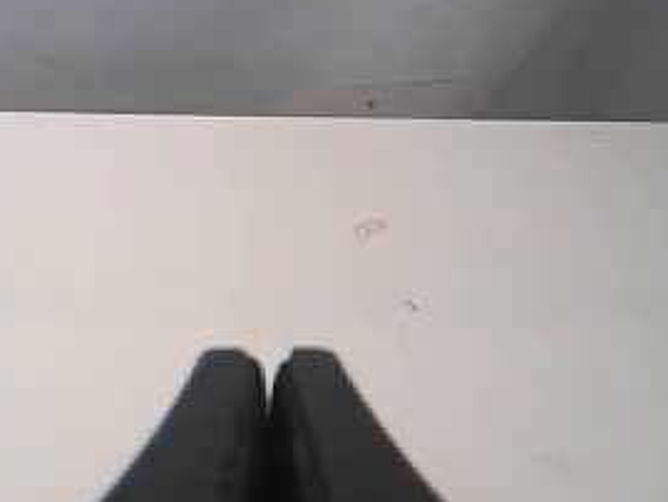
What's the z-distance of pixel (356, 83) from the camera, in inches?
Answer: 38.8 in
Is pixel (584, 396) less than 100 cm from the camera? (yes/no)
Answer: yes
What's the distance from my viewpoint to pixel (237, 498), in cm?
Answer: 8.8 cm
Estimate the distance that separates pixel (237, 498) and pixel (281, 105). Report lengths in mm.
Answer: 914 mm
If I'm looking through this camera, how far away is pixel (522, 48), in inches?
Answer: 38.5 in
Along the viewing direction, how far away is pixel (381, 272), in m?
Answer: 0.560 m
